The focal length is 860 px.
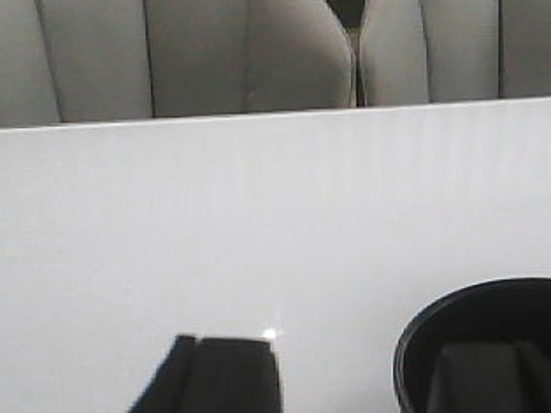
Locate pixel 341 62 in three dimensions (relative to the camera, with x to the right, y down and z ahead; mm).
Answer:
(82, -180, 1073)

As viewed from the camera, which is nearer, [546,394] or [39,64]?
[546,394]

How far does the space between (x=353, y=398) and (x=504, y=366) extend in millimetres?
410

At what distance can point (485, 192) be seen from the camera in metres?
0.744

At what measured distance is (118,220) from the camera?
2.308 ft

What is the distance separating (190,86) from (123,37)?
103mm

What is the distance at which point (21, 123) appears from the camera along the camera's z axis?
3.448ft

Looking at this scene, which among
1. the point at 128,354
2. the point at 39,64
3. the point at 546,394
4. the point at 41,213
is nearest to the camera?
the point at 546,394

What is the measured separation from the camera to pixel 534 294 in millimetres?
454

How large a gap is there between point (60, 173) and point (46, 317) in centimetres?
22.0

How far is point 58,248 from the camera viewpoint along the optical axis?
666mm

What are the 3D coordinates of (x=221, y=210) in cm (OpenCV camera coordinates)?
(-4.4, 0.3, 72.0)

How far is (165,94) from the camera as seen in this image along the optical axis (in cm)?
116.0

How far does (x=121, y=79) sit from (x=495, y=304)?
0.780 m

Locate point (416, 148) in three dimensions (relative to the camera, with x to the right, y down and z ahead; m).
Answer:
(0.137, -0.056, 0.828)

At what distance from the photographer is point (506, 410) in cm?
9.5

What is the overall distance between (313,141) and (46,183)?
24.9cm

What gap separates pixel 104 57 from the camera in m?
1.119

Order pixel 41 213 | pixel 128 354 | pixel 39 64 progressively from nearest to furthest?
pixel 128 354
pixel 41 213
pixel 39 64

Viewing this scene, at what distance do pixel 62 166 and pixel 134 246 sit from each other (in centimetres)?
16.6

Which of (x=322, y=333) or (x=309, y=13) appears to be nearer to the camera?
(x=322, y=333)

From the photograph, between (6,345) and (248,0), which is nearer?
(6,345)

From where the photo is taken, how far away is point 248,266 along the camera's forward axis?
0.640 m
